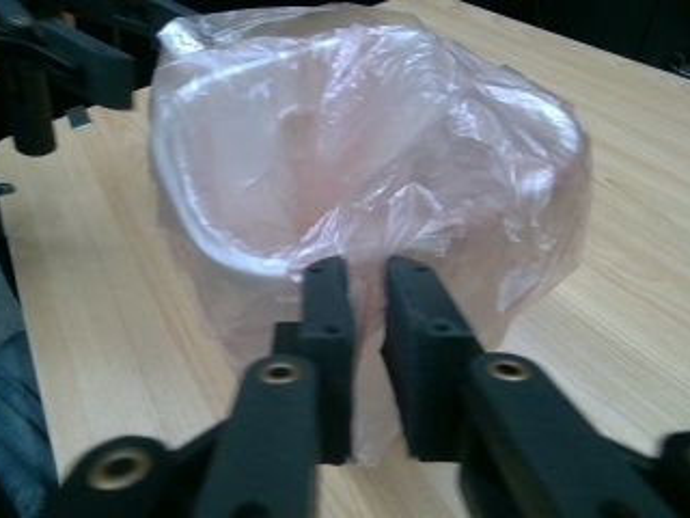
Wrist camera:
### camera to the surface at (x=16, y=460) distance pls
About 304 mm

### camera to the surface at (x=335, y=104) distance pls
About 189 mm

### camera to the surface at (x=503, y=402) distance pls
About 63 mm

### camera to the surface at (x=335, y=434) distance pls
About 78 mm

### camera to the surface at (x=635, y=419) distance pls
About 243 mm

### camera to the surface at (x=14, y=383) distance pls
About 349 mm

### How far off is the surface at (x=160, y=298) from whoever took this picture?
About 318 mm

### What's the as-the-crow-flies distance from the surface at (x=14, y=383) to the surface at (x=635, y=419)?
About 417 mm

